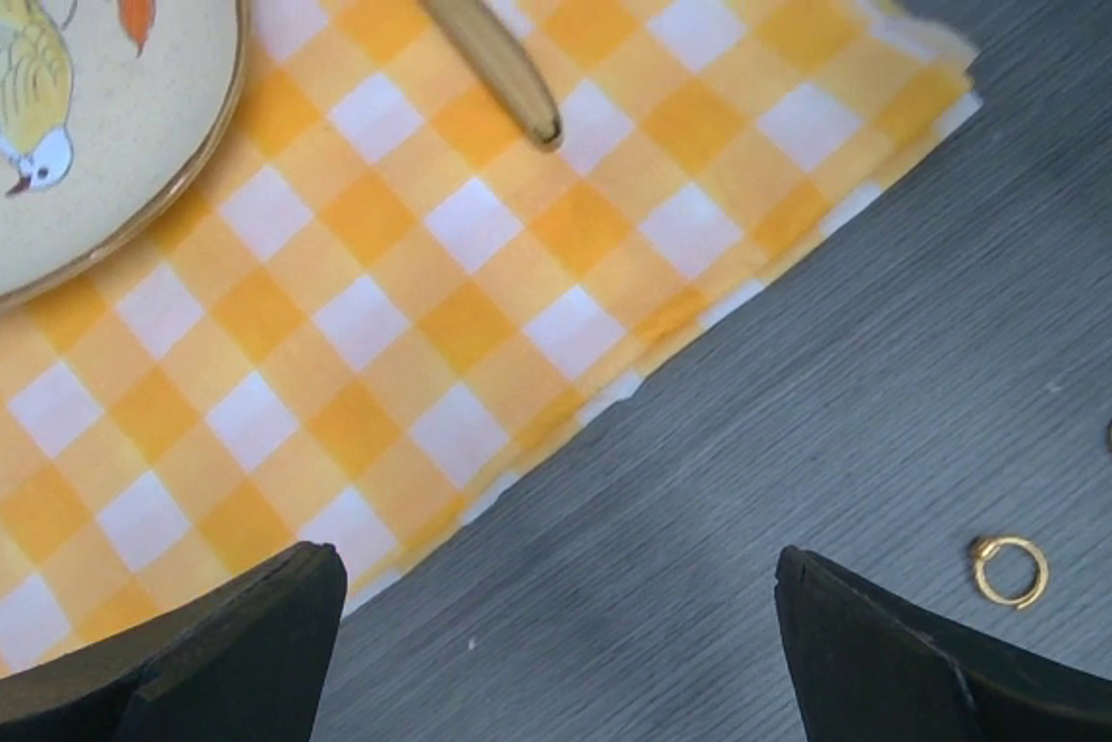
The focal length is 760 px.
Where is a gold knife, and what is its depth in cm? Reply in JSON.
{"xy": [514, 82], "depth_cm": 25.5}
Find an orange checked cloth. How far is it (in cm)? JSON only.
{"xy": [389, 300], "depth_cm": 25.2}
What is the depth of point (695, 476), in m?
0.245
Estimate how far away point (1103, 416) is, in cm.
23.7
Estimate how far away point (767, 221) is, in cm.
24.2
